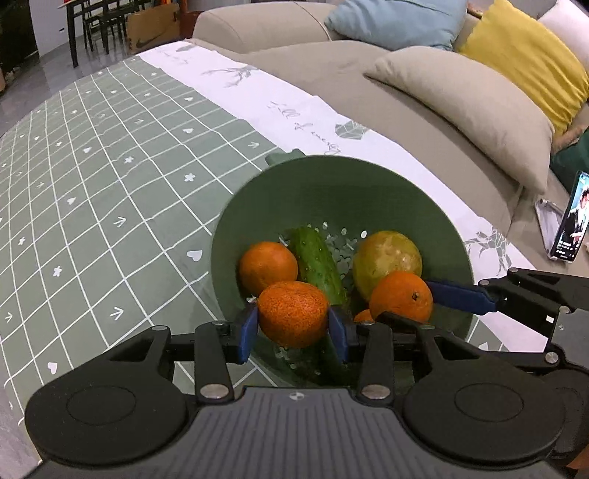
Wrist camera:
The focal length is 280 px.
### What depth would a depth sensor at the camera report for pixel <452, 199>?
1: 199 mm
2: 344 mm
2

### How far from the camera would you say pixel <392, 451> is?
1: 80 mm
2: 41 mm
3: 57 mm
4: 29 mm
2

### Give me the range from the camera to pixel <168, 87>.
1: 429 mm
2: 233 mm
1

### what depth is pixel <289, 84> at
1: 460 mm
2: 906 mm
1

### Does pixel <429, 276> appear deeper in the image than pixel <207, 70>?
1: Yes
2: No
2

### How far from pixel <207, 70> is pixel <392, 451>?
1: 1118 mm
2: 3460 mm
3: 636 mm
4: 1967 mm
3

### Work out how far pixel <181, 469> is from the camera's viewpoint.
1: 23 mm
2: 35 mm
2

